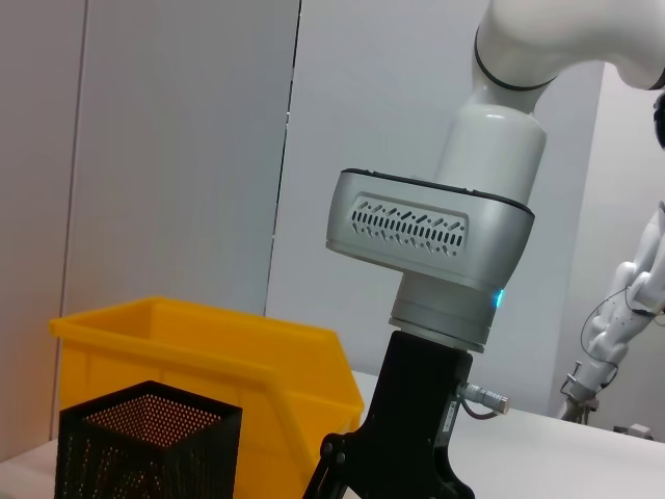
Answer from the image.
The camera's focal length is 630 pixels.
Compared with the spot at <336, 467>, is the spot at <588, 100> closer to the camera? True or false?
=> false
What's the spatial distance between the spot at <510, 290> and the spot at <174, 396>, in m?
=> 0.546
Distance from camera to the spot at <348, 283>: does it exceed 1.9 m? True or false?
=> false
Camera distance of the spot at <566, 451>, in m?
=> 0.665
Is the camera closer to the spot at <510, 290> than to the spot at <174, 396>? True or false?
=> false
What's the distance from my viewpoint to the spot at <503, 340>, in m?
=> 0.833
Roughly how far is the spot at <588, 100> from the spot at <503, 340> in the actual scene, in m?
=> 0.320
